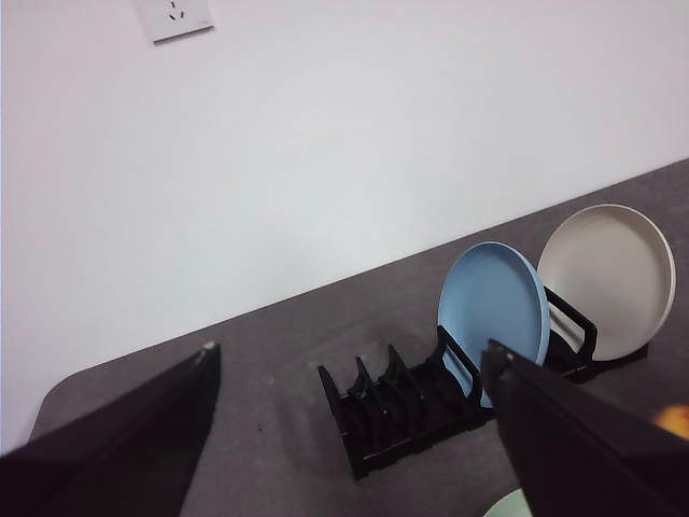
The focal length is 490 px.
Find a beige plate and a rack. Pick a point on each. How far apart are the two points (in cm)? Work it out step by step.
Beige plate: pixel (608, 280), depth ≈ 62.7 cm
Rack: pixel (409, 409), depth ≈ 61.4 cm
Offset across the image ≈ 30.2 cm
Depth offset = 62.7 - 61.4 = 1.3 cm
Distance = sqrt(offset across the image^2 + depth offset^2) = sqrt(30.2^2 + 1.3^2) = 30.2 cm
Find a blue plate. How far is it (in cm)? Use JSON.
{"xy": [494, 307], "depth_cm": 61.9}
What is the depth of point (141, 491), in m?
0.091
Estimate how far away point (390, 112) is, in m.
0.814
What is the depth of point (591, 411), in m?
0.091
